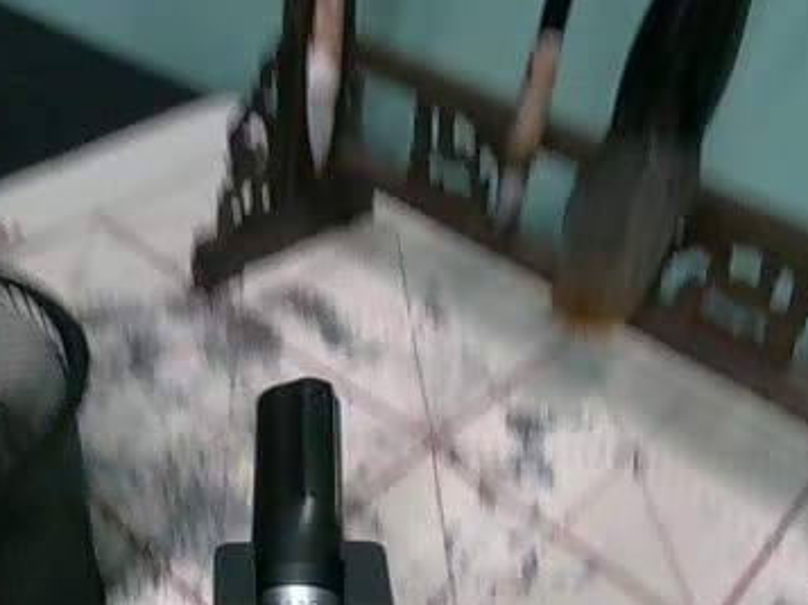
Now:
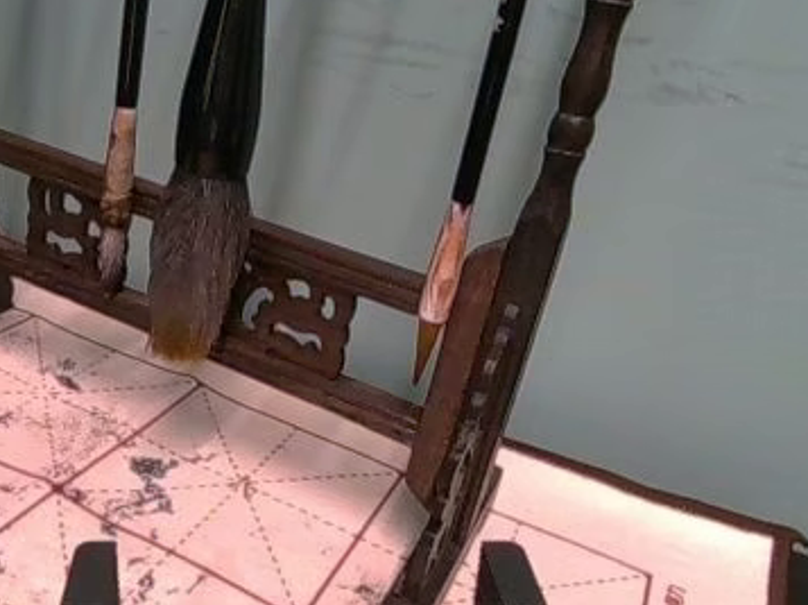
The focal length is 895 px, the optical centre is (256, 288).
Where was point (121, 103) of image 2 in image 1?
[545, 26]
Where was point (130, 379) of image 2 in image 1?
[501, 315]
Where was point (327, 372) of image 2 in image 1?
[770, 355]
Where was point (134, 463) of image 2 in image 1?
[511, 420]
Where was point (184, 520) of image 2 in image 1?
[567, 496]
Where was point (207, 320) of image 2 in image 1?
[628, 291]
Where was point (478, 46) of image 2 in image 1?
out of view
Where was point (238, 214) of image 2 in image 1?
[688, 179]
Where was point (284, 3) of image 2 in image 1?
out of view
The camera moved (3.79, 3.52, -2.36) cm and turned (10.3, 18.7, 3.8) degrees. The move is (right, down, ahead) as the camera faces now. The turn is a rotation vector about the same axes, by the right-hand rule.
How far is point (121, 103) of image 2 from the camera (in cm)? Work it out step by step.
Match in image 1: (545, 26)
Lens distortion: small
Corrected for the turn = (545, 26) rotated by (-10.3, -18.7, -3.8) degrees = (227, 195)
Disparity in x = 227 − 121 = 106 px
Pixels from centre = 227 − 256 = -29 px
Depth = (focal length × move right − pixels from centre × move ahead) ÷ disparity = (895 × 3.79 − (-29) × (-2.36)) ÷ 106 = (3392.05 − 68.44) ÷ 106 = 3323.61 ÷ 106 = 31.4 cm
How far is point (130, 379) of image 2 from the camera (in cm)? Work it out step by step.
Match in image 1: (501, 315)
Lens distortion: small
Corrected for the turn = (501, 315) rotated by (-10.3, -18.7, -3.8) degrees = (211, 470)
Disparity in y = 470 − 379 = 91 px
Pixels from centre = 470 − 288 = 182 px
Depth = (focal length × move down − pixels from centre × move ahead) ÷ disparity = (895 × 3.52 − 182 × (-2.36)) ÷ 91 = (3150.4 − (-429.52)) ÷ 91 = 3579.92 ÷ 91 = 39.3 cm
